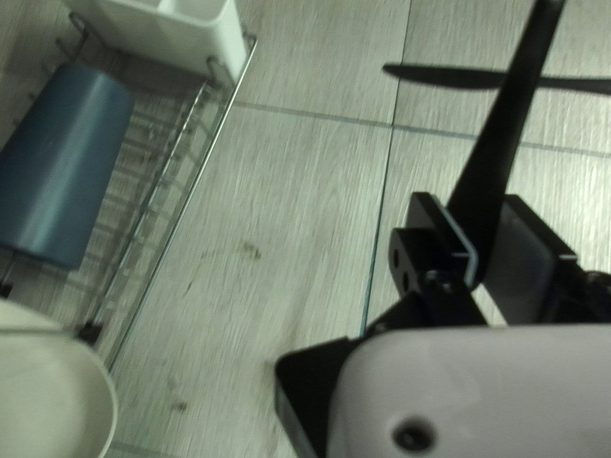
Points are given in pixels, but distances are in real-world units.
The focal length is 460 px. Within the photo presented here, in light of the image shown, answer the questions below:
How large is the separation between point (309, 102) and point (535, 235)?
1.023ft

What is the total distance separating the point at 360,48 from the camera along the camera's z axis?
1.394ft

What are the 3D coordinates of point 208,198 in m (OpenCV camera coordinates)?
(-0.085, -0.027, 0.397)

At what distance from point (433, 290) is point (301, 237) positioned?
276mm

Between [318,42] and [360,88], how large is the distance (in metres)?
0.06

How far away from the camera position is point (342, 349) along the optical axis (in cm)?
10.3

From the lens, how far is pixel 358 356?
0.08 m

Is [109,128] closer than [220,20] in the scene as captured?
No

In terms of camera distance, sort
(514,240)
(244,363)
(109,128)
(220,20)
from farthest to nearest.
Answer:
1. (244,363)
2. (109,128)
3. (220,20)
4. (514,240)

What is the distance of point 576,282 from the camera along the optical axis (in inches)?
4.74

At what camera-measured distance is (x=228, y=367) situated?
36.5cm

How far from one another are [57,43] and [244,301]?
313mm

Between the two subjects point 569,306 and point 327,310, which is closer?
point 569,306

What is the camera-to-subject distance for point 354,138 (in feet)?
1.33

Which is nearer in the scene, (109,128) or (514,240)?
(514,240)

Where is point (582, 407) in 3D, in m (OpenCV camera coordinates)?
(0.041, 0.026, 0.069)

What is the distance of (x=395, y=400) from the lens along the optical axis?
71 millimetres

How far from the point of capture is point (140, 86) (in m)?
0.42

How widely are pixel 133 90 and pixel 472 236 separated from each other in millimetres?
371

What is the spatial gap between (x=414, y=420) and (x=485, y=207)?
0.09 m

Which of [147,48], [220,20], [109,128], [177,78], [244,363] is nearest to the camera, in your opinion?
[220,20]

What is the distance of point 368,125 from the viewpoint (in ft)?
1.34

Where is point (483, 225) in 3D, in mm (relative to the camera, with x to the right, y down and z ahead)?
(55, -1, 144)
